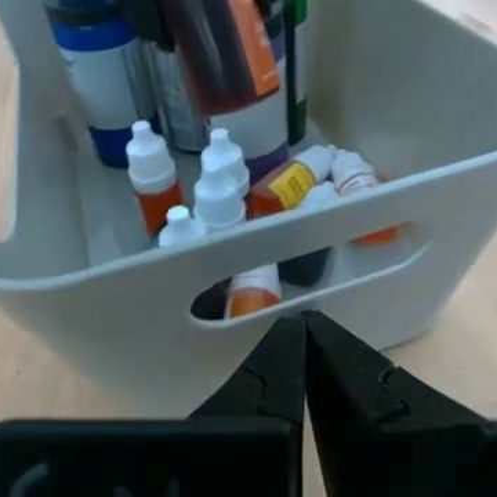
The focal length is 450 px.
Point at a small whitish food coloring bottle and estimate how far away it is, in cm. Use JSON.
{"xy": [151, 166], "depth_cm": 16.6}
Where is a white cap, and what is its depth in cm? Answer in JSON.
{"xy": [221, 156], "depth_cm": 15.0}
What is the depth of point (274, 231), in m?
0.083
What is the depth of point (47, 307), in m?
0.081
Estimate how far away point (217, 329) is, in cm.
10.4
